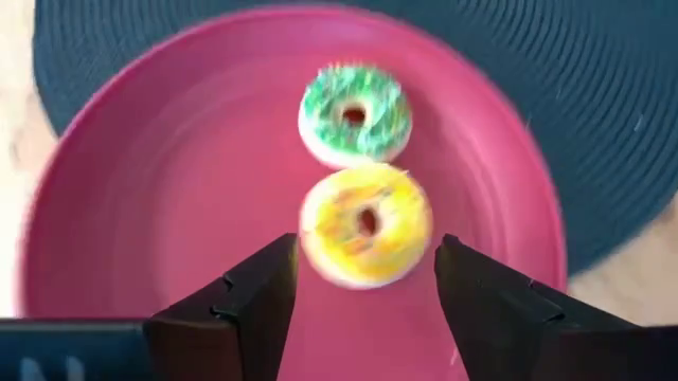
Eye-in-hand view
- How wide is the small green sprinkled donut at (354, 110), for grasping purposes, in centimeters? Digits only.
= 4.6
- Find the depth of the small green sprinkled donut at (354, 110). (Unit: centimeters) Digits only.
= 14.0
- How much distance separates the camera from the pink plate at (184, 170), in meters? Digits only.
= 0.141
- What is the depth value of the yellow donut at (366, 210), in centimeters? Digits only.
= 12.6
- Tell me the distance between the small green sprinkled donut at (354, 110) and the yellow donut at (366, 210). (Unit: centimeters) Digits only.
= 4.2
